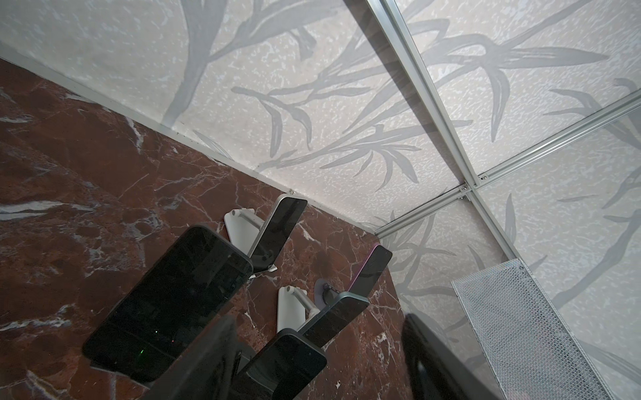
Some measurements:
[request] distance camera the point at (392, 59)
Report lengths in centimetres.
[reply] About 42.1 centimetres.
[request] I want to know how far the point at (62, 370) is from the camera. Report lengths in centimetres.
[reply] About 20.8 centimetres.
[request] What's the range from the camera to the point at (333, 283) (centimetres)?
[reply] About 56.2 centimetres.
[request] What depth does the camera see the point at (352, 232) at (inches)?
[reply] About 30.2 inches.
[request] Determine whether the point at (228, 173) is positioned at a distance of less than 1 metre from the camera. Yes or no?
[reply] Yes.
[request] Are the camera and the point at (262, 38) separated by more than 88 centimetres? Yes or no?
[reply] No.
